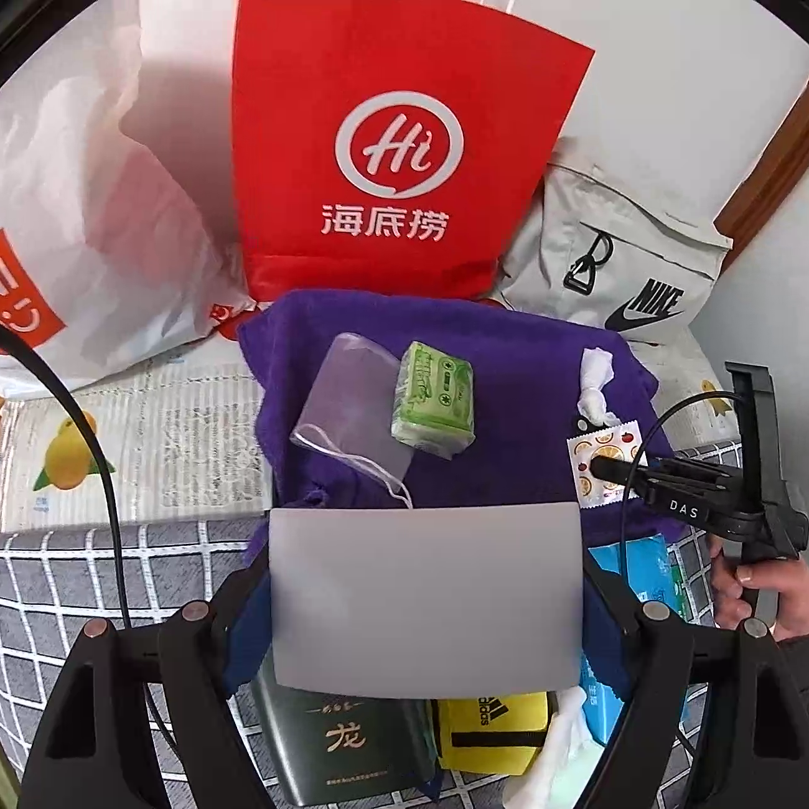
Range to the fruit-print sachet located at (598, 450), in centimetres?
The camera is 31.2 centimetres from the fruit-print sachet located at (598, 450).
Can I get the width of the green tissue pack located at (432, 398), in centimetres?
That'd be about 5.8 centimetres.
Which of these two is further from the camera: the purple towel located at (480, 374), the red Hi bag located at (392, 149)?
My answer is the purple towel.
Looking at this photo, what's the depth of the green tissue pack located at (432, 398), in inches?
It's about 10.1 inches away.
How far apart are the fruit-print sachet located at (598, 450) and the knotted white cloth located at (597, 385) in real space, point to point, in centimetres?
About 6.6 centimetres apart.
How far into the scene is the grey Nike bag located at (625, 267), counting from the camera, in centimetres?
31.5 centimetres, roughly.
